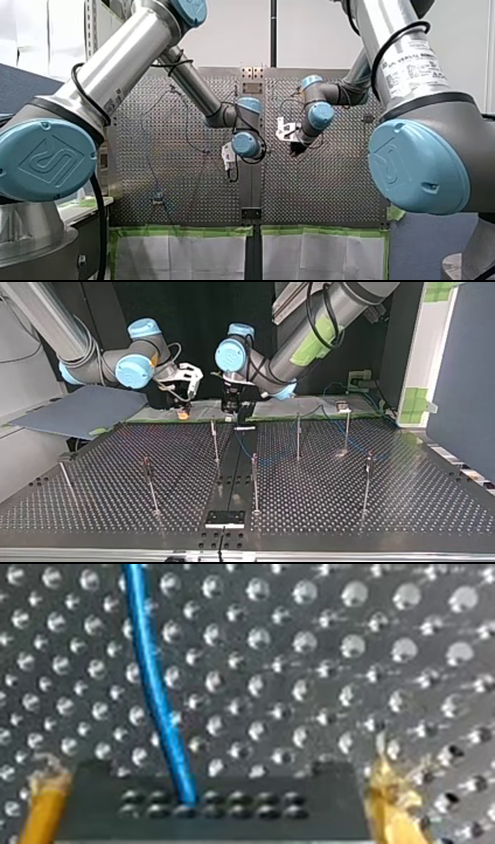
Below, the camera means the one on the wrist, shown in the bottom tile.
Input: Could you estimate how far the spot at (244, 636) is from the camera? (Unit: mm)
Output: 344 mm
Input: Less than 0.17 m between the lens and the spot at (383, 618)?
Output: no
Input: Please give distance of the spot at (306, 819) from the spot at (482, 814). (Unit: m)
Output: 0.227 m
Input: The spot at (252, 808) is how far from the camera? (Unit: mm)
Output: 120 mm
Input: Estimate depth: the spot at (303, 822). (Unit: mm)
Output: 117 mm
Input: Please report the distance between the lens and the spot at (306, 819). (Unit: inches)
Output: 4.6 in
